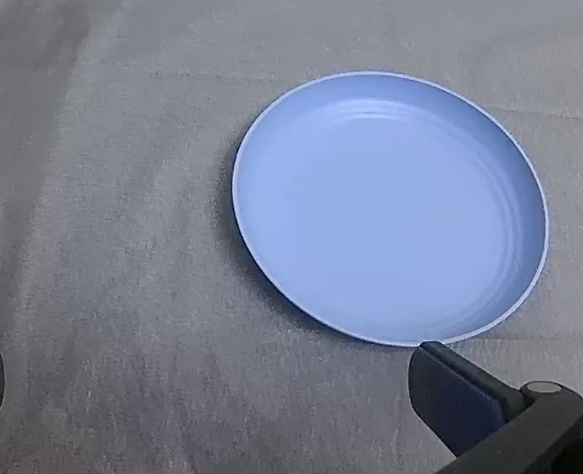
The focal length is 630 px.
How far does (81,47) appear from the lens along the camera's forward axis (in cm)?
41.9

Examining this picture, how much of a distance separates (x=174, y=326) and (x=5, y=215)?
113 mm

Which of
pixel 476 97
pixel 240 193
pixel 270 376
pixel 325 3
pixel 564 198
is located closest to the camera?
pixel 270 376

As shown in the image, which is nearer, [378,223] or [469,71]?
[378,223]

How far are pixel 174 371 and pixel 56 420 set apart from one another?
2.68 inches

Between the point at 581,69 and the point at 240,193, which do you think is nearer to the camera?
the point at 240,193

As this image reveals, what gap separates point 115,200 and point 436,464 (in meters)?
0.241

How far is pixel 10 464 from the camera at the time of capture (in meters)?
0.287

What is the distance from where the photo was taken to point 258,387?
0.321m

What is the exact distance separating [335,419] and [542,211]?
177 mm

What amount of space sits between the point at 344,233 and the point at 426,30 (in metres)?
0.211

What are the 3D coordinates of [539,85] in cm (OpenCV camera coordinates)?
(19.8, -11.5, 45.5)

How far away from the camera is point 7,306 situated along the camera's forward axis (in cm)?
31.8

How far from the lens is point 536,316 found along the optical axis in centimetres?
35.3

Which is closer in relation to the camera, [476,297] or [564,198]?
[476,297]

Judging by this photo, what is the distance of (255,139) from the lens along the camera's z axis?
0.376 metres

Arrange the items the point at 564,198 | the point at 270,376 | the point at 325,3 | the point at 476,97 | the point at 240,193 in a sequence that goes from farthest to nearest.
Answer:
the point at 325,3
the point at 476,97
the point at 564,198
the point at 240,193
the point at 270,376

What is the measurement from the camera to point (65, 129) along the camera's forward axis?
1.278 ft

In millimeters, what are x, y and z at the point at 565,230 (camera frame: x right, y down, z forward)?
(183, -2, 387)

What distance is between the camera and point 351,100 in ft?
1.350

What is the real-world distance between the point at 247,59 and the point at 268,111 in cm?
8.2

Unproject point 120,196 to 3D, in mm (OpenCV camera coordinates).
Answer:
(-104, -25, 371)

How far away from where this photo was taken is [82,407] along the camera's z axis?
0.307m
